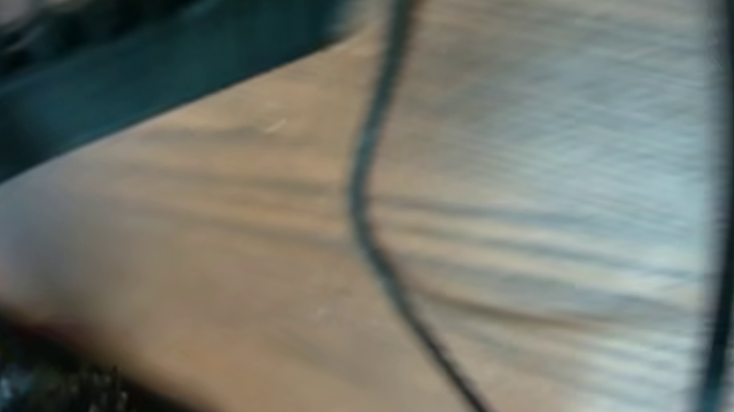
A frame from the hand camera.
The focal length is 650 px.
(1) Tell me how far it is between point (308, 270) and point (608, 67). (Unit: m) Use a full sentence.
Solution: Going straight from point (308, 270) to point (608, 67) covers 0.139 meters.
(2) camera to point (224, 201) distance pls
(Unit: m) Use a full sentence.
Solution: The z-distance from the camera to point (224, 201) is 0.244 meters.
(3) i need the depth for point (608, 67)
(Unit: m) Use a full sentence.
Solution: Along the camera's viewing axis, point (608, 67) is 0.136 meters out.
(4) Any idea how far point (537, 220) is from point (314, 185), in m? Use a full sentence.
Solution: From point (537, 220) to point (314, 185) it is 0.075 meters.
